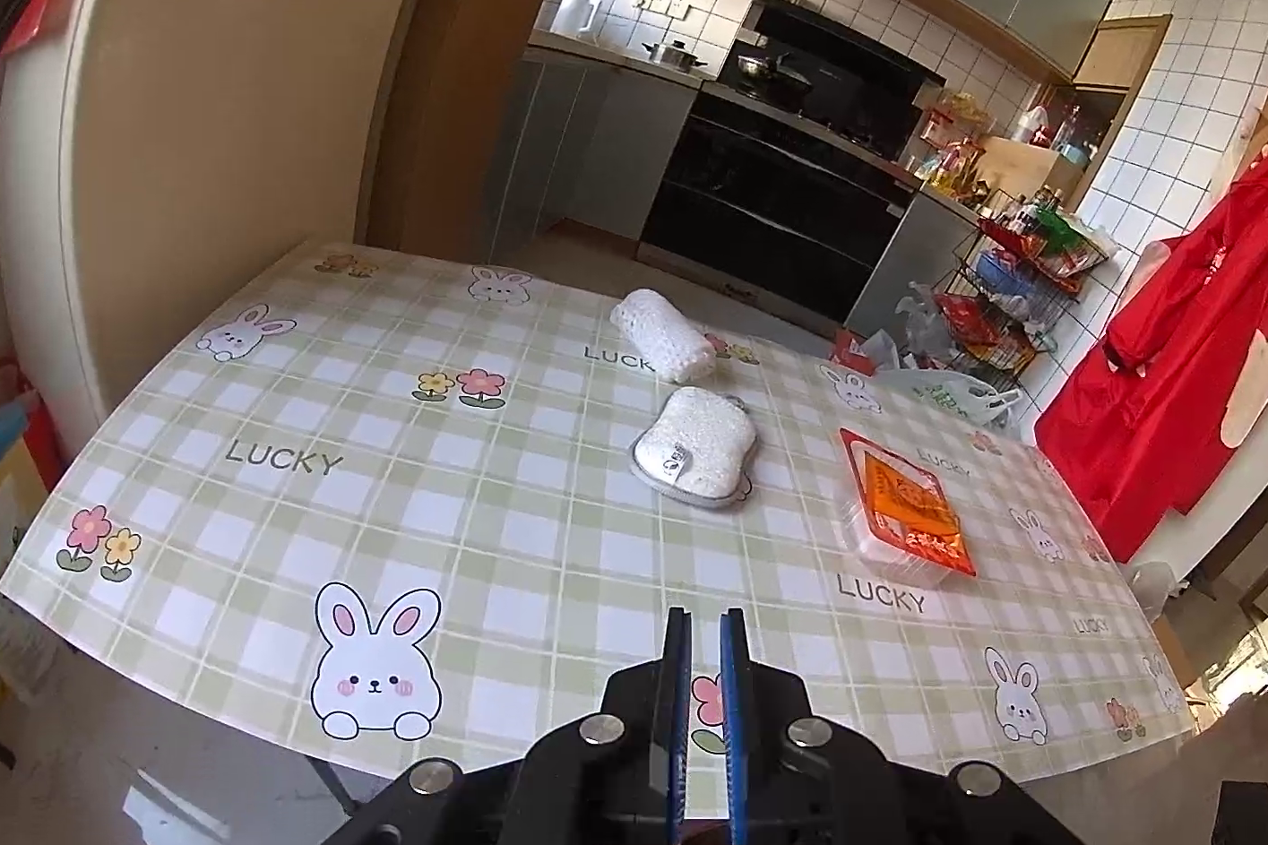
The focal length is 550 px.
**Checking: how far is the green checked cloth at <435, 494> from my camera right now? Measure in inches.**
13.3 in

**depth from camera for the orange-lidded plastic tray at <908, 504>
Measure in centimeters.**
44.2 cm

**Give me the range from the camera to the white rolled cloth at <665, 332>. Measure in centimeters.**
52.7 cm

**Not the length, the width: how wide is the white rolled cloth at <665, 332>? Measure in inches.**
2.5 in

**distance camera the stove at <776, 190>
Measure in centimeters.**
189.8 cm

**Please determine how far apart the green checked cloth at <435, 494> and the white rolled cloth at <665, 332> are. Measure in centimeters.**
28.2 cm

